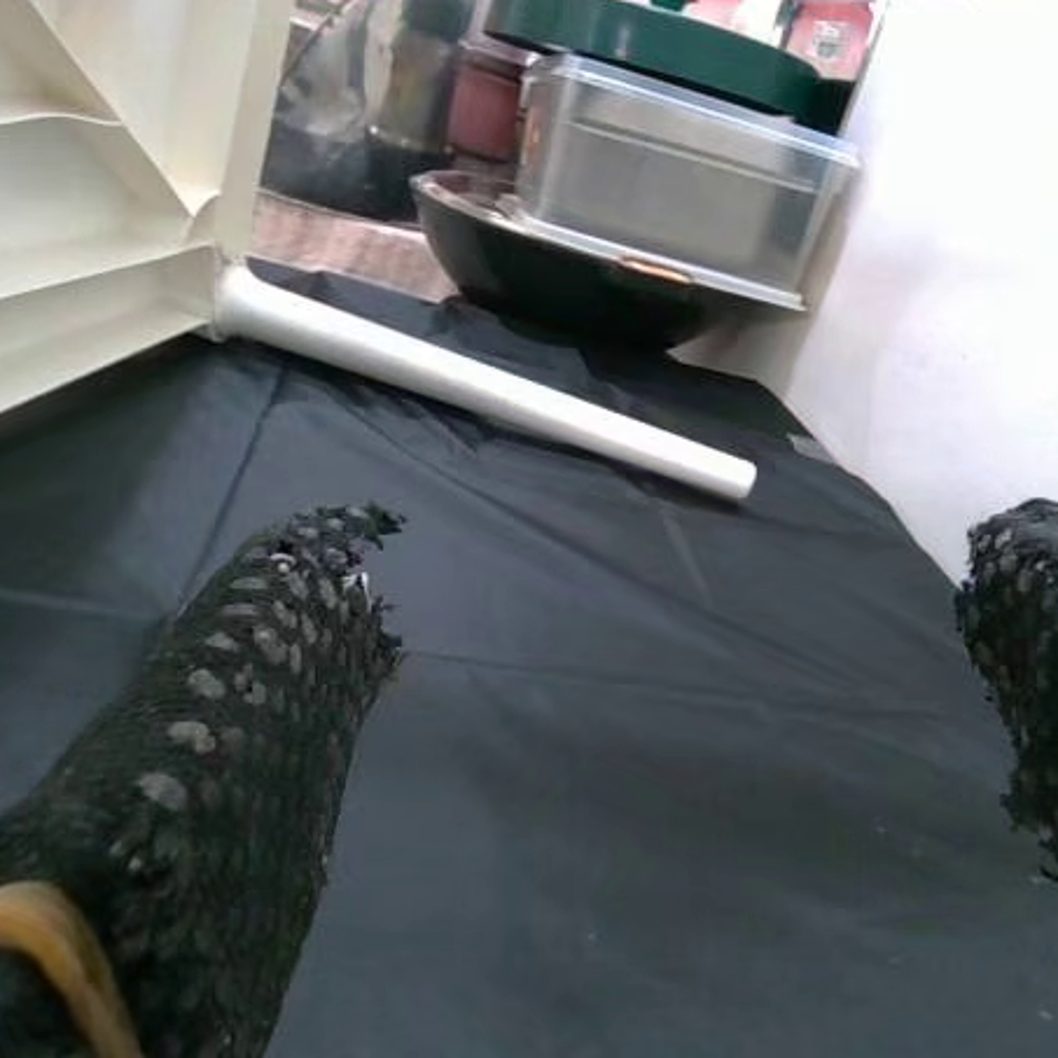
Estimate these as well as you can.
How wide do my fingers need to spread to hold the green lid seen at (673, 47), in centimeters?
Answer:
Around 5.1 centimeters.
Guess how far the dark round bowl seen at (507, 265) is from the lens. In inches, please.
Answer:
Around 33.8 inches.
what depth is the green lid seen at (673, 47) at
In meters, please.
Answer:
Around 0.777 meters.
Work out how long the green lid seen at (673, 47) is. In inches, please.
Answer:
Around 11.9 inches.
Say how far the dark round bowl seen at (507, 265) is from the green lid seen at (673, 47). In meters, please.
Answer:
Around 0.231 meters.
